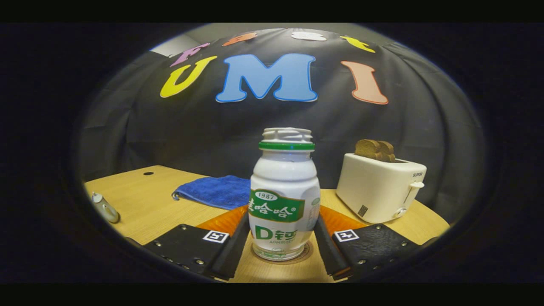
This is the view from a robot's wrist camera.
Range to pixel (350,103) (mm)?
320 mm
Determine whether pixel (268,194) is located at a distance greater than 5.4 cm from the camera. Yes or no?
Yes
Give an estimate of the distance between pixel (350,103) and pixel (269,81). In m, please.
0.283 m
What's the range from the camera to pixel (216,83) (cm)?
35.4 cm
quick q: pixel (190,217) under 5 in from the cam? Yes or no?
No
